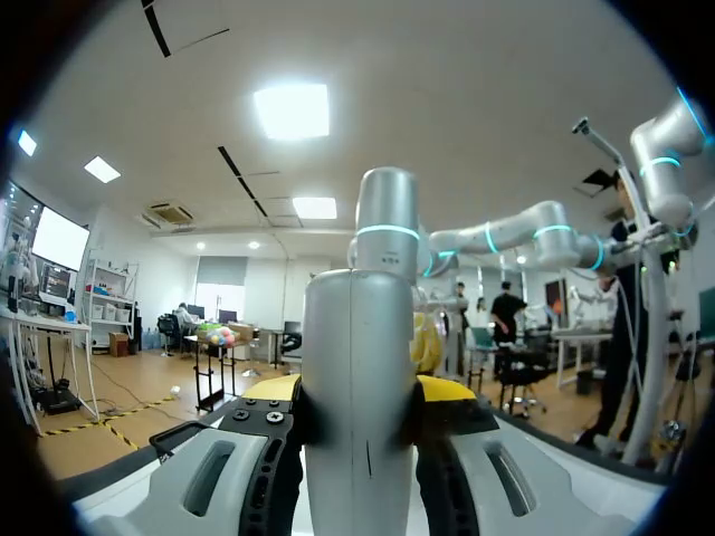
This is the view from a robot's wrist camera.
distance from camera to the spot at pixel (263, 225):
390 cm
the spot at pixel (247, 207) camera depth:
322 cm
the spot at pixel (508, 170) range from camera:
218 cm
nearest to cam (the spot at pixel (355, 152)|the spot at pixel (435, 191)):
the spot at pixel (355, 152)
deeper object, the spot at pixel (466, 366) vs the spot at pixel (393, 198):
the spot at pixel (466, 366)
